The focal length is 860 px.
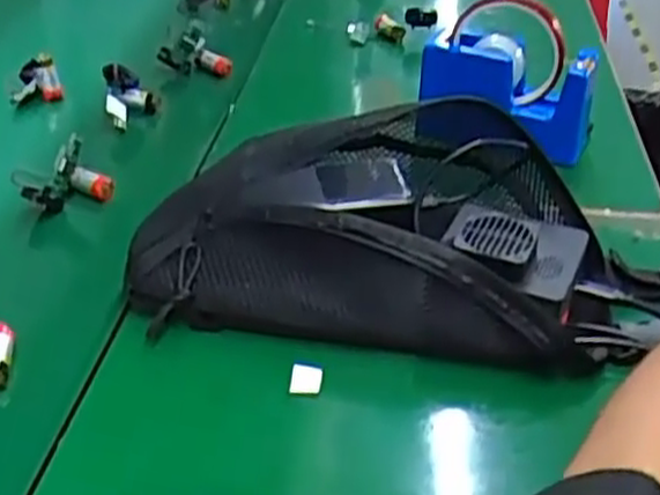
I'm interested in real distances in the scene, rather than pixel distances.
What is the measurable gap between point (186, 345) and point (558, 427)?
0.21 metres

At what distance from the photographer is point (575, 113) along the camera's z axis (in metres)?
0.66

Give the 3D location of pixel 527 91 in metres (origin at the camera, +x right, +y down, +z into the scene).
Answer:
(0.156, -0.123, 0.671)

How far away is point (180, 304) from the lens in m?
0.49

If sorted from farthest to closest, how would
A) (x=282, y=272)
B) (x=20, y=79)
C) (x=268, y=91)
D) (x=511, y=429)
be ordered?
1. (x=268, y=91)
2. (x=20, y=79)
3. (x=282, y=272)
4. (x=511, y=429)

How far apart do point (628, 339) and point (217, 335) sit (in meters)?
0.23

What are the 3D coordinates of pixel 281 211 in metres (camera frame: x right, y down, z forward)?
(-0.027, -0.020, 0.481)

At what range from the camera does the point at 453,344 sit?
1.518 ft

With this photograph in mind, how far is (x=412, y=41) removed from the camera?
872 mm

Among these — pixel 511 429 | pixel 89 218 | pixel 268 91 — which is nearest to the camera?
pixel 511 429

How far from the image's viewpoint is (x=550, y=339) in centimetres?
44.2

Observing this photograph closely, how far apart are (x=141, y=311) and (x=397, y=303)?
0.15 metres

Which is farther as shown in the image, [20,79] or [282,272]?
[20,79]

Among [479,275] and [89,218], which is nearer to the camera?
[479,275]

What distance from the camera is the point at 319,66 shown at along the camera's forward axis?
2.801ft

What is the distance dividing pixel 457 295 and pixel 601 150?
32.3cm

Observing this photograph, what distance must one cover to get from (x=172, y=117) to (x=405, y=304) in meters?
0.47

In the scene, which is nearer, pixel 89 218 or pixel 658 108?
pixel 89 218

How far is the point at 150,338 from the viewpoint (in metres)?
0.48

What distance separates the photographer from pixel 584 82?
633 millimetres

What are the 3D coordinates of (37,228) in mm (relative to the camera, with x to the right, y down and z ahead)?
(-200, -13, 597)

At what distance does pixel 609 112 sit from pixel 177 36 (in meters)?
0.38

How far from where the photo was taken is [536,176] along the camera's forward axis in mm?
524
